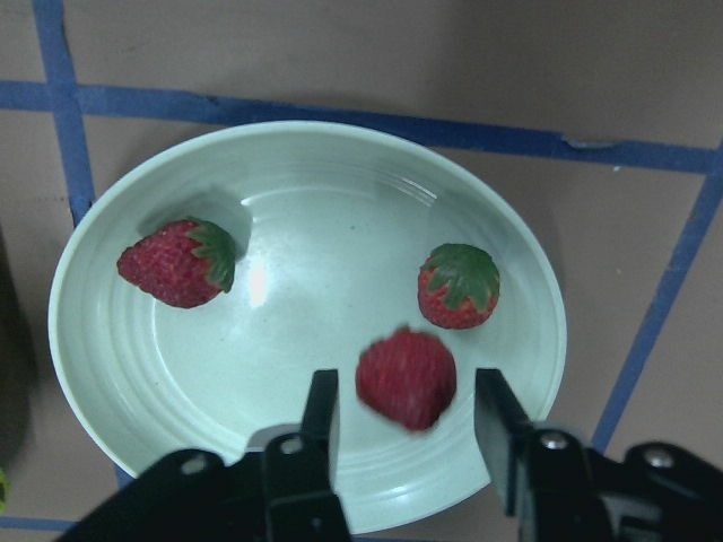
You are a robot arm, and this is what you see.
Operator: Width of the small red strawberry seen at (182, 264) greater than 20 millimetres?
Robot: yep
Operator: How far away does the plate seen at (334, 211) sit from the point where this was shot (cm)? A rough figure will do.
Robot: 19 centimetres
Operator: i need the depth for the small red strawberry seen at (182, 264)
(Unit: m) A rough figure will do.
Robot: 0.17 metres
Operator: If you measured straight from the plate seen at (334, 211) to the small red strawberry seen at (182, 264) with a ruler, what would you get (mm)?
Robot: 56 millimetres
